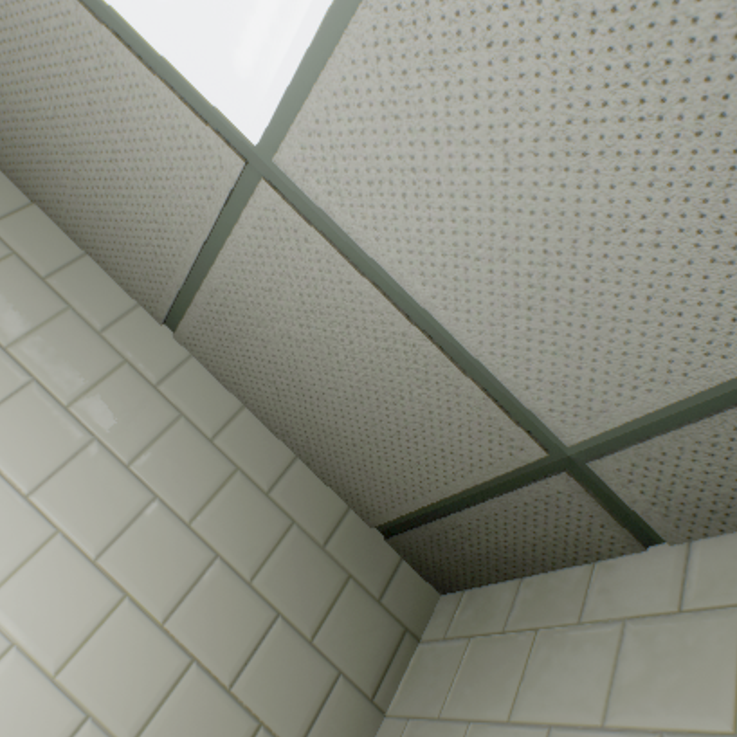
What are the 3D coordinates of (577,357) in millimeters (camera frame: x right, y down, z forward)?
(419, -24, 1253)

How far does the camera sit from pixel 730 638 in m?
1.15

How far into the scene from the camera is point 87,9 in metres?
1.28

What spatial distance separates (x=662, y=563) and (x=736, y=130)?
94 cm

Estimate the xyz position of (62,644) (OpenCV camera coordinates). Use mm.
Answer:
(-762, 683, 1347)

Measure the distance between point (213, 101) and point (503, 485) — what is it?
1.20m

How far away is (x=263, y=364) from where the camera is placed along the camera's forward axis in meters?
1.75

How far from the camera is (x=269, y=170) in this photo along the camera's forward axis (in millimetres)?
1334

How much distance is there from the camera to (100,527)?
4.96ft

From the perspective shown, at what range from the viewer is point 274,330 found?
164 cm

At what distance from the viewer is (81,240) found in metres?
1.82

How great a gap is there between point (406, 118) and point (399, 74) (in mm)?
77

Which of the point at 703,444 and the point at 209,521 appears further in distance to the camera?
the point at 209,521

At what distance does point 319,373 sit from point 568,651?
0.91 metres

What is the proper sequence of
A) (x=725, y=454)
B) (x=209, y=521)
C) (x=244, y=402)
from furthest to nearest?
1. (x=244, y=402)
2. (x=209, y=521)
3. (x=725, y=454)

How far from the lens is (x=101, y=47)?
1.32 metres

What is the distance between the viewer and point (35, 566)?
1383 millimetres

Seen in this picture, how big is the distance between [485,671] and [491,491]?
460mm

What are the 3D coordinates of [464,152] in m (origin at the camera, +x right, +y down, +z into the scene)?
(0.17, -0.40, 1.10)

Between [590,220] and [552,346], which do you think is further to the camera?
[552,346]

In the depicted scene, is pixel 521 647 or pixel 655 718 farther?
pixel 521 647

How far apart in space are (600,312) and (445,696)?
1103 millimetres

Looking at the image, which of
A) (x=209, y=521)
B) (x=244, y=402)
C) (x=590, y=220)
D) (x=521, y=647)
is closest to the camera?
(x=590, y=220)
